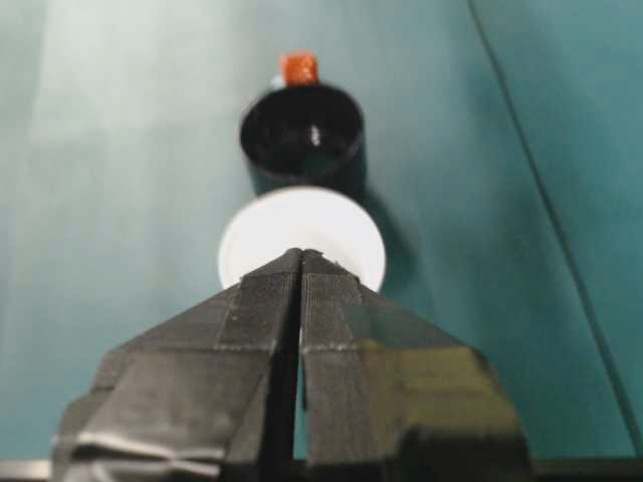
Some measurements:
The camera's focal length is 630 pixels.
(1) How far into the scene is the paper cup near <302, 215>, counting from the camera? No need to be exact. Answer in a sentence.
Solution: I'd say 32 centimeters.
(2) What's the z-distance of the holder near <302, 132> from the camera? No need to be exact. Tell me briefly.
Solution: 39 centimeters from the camera.
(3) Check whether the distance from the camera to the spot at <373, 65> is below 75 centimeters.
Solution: Yes.
